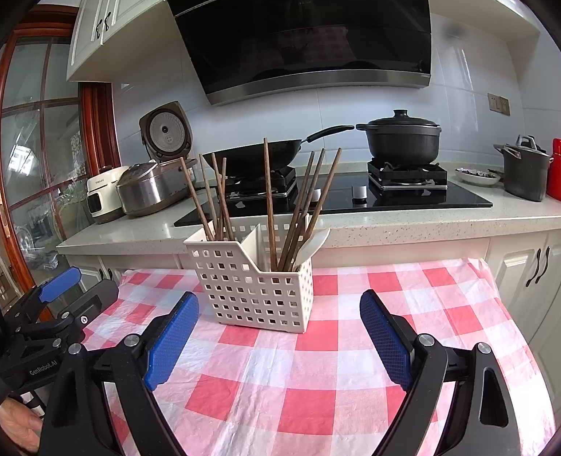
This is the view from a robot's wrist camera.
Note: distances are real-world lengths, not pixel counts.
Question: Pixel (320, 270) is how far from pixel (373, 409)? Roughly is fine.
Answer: 0.29 m

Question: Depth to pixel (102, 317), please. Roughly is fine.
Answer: 0.35 m

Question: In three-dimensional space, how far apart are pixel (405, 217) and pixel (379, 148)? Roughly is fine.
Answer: 0.28 m

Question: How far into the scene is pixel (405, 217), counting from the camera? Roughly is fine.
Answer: 0.37 m

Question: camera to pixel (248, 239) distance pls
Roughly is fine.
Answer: 0.29 m

